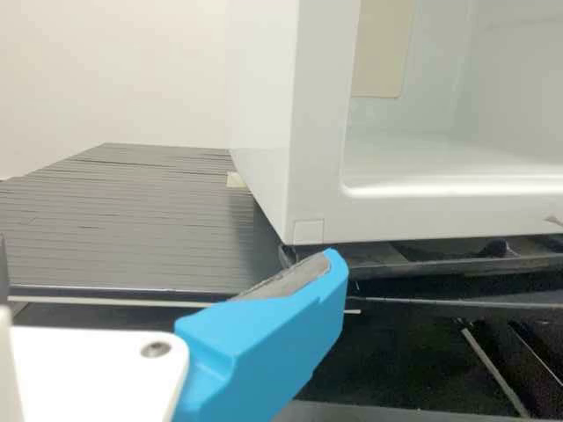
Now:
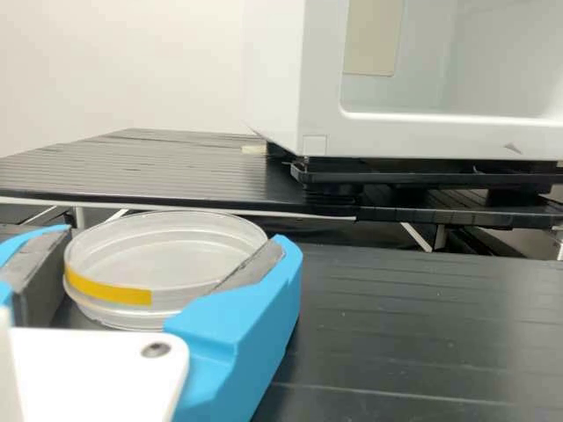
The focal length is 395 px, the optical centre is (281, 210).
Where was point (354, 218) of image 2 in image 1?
[359, 312]
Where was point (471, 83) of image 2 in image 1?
[487, 124]
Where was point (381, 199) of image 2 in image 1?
[391, 284]
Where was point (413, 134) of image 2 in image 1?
[429, 214]
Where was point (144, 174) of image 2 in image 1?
[103, 238]
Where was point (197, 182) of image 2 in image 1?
[166, 252]
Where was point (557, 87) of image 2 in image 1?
out of view
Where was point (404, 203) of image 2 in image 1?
[416, 293]
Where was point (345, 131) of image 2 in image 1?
[347, 212]
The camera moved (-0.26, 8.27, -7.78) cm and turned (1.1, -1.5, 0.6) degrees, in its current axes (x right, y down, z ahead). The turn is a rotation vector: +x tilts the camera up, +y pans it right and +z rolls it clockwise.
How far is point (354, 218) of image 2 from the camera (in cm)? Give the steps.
In image 1: (359, 312)
Lens distortion: small
With the camera's turn undone = (359, 312) rotated by (-1.1, 1.5, -0.6) degrees = (371, 320)
Parallax in y = 320 - 218 = 102 px
Pixels from centre = 320 - 210 = 110 px
Depth = (focal length * move down - pixels from centre * move ahead) / parallax = (395 * 8.27 - 110 * (-7.78)) / 102 = (3266.65 - (-855.8)) / 102 = 4122.45 / 102 = 40.4 cm
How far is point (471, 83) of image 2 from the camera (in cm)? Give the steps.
In image 1: (487, 124)
Lens distortion: small
With the camera's turn undone = (487, 124) rotated by (-1.1, 1.5, -0.6) degrees = (499, 129)
Parallax in y = 129 - 83 = 46 px
Pixels from centre = 129 - 210 = -81 px
Depth = (focal length * move down - pixels from centre * move ahead) / parallax = (395 * 8.27 - (-81) * (-7.78)) / 46 = (3266.65 - 630.18) / 46 = 2636.47 / 46 = 57.3 cm
